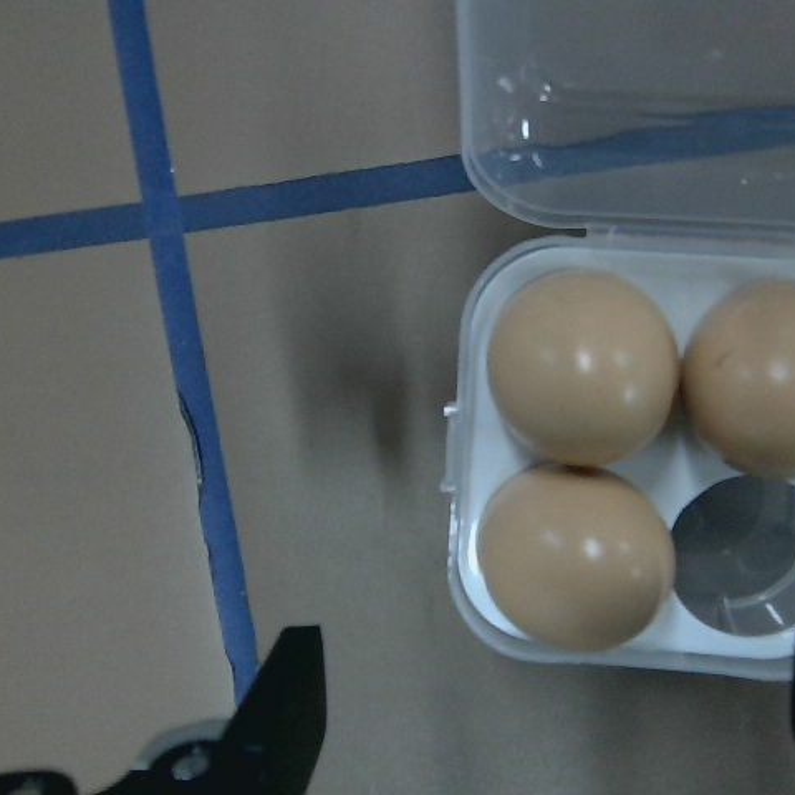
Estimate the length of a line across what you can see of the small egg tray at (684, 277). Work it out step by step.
True span ≈ 10.4 cm
Edge pixels: (656, 667), (689, 244)
Apparent span = √((689 - 656)² + (667 - 244)²) = 424 px
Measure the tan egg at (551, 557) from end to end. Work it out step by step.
True span ≈ 4.4 cm
Edge pixels: (479, 552), (675, 566)
Apparent span = √((675 - 479)² + (566 - 552)²) = 196 px
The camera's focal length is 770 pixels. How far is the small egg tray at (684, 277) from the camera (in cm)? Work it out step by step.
Depth = focal length · true span / apparent span = 770 · 10.4 / 424 = 18.9 cm
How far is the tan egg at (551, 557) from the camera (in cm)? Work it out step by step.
Depth = focal length · true span / apparent span = 770 · 4.4 / 196 = 17.3 cm
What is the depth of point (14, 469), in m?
0.23
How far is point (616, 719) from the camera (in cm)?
22.8
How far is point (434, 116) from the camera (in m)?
0.20
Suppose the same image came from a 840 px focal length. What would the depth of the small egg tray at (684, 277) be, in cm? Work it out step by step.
Depth = focal length · true span / apparent span = 840 · 10.4 / 424 = 20.6 cm
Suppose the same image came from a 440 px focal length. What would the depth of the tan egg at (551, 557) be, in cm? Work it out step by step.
Depth = focal length · true span / apparent span = 440 · 4.4 / 196 = 9.9 cm
